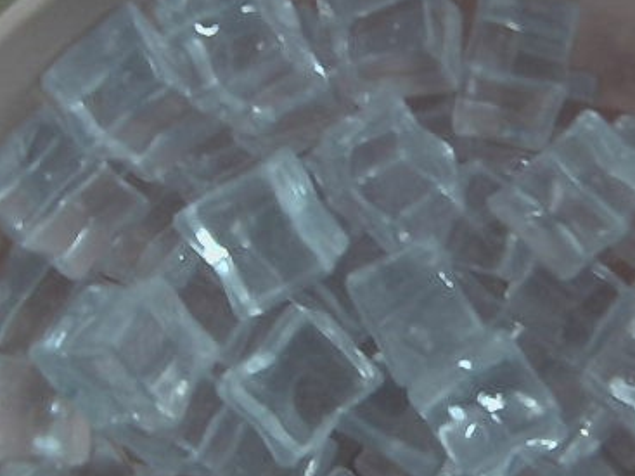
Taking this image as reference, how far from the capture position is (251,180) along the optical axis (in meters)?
0.156

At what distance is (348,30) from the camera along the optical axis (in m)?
0.156

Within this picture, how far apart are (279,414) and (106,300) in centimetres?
4.1

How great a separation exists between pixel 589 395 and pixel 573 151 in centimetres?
5.1

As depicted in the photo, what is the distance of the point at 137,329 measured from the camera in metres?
0.154

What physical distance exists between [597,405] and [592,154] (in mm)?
52

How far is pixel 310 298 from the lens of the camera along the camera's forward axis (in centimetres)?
16.2

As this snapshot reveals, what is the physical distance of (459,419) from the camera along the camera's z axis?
0.162 meters

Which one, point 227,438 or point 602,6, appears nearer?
point 602,6

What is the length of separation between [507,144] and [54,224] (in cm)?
8.9

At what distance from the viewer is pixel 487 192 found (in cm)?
16.0

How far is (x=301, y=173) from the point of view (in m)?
0.158

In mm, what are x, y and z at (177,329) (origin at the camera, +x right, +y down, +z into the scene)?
(-27, 17, 158)

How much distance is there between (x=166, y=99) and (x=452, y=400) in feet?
0.265

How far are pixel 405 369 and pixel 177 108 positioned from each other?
0.068 meters

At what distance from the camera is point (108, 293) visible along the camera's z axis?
16.0 cm

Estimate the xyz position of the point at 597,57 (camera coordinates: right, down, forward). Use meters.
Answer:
(0.057, -0.037, 0.158)

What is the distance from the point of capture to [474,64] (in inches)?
6.22

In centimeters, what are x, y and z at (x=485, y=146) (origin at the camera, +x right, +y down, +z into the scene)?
(3.4, -1.9, 16.0)
